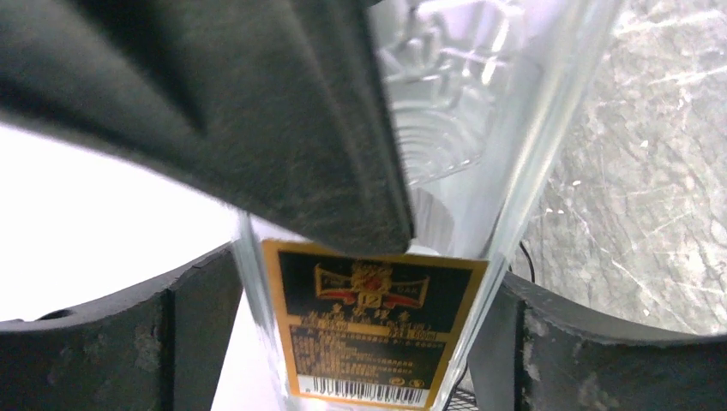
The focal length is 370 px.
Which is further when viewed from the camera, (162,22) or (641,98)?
(641,98)

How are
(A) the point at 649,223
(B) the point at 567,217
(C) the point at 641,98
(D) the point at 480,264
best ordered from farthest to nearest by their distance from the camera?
(B) the point at 567,217, (C) the point at 641,98, (A) the point at 649,223, (D) the point at 480,264

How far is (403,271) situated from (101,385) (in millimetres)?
60

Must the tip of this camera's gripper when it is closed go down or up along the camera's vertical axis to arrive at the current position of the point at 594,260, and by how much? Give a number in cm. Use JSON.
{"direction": "down", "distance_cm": 2.9}

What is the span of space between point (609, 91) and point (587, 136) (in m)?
0.043

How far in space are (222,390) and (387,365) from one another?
0.555 metres

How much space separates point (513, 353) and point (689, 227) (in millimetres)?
258

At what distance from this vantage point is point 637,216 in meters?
0.295

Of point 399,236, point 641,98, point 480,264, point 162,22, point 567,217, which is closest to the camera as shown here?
point 162,22

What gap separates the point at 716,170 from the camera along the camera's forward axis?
9.89 inches

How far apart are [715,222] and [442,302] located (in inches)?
10.72

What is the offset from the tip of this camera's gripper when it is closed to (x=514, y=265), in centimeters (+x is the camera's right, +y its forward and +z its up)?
(17.7, 26.4, -4.8)

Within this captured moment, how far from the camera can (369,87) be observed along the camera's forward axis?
42mm

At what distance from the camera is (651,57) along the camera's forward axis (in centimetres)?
30.4

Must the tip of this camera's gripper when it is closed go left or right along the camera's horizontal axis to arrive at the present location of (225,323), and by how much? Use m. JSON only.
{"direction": "left", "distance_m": 0.042}

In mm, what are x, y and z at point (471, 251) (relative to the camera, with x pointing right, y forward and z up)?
(24, 81, -10)

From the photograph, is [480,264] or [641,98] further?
[641,98]

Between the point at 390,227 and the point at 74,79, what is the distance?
4.4cm

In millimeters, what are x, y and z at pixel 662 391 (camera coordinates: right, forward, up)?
(43, 53, -27)

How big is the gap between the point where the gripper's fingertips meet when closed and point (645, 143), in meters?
0.288

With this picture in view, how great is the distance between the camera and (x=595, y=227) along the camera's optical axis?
0.329m

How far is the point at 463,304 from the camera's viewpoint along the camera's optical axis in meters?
0.086

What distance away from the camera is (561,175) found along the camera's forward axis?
0.374m

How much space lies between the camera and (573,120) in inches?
14.46

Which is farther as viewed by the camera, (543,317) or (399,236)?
(543,317)

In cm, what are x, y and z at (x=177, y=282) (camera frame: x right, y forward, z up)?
(-4.9, 9.8, -2.0)

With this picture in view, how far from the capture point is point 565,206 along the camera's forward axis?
36.2 centimetres
